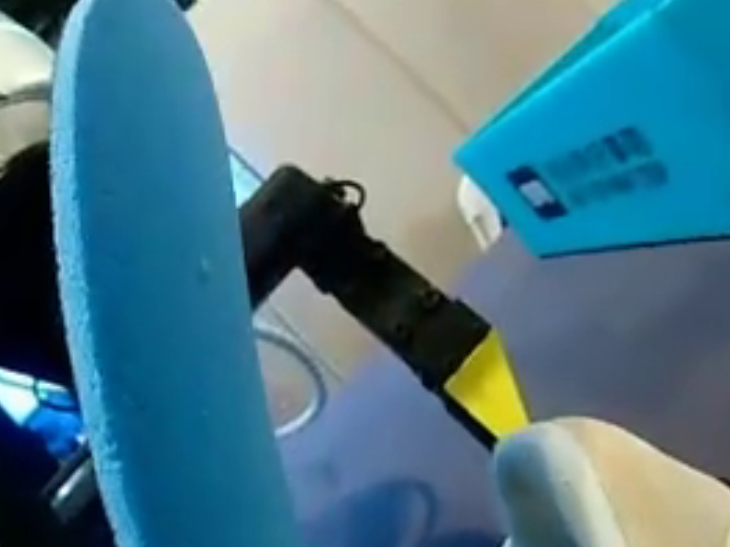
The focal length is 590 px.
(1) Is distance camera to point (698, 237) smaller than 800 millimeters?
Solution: Yes.
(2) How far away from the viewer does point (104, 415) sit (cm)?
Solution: 6.8 centimeters.
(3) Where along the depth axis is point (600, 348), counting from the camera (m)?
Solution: 0.357 meters.
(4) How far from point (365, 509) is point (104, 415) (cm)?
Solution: 39.6 centimeters.
